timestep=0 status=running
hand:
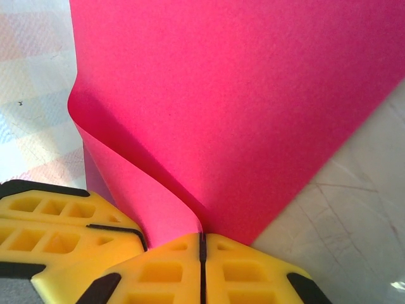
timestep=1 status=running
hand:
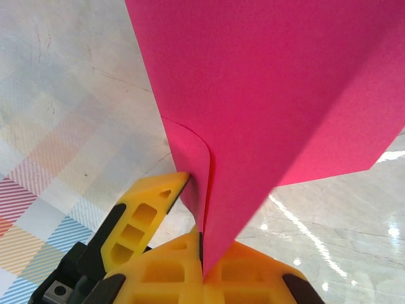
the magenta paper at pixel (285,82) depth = 3.1 inches
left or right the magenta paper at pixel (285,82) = right
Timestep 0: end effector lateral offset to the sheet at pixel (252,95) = right by 0.4 inches
